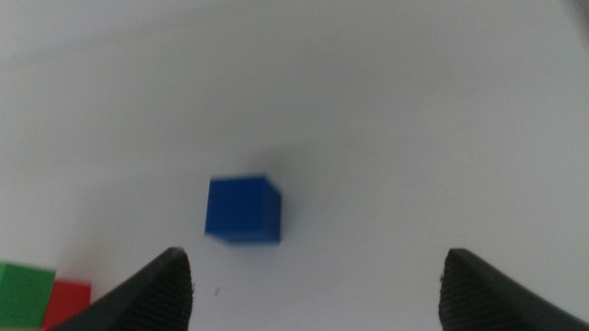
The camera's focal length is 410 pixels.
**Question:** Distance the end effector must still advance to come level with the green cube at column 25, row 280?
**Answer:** 6.4 inches

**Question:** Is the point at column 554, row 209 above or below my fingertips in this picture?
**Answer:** above

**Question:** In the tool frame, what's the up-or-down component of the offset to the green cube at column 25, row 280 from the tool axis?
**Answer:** 4.7 inches down

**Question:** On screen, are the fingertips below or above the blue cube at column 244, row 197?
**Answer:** below

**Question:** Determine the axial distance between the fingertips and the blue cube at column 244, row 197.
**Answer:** 8.4 inches

